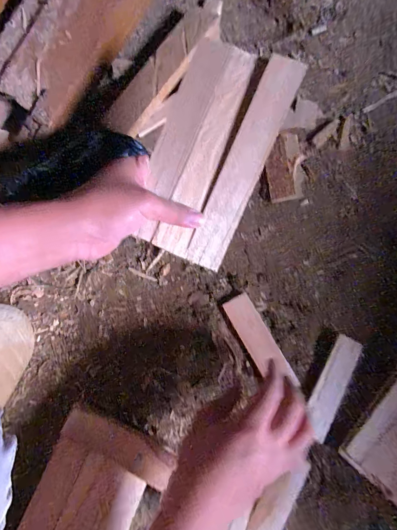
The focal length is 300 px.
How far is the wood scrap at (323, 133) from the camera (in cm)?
47.6
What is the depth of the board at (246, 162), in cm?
30.8
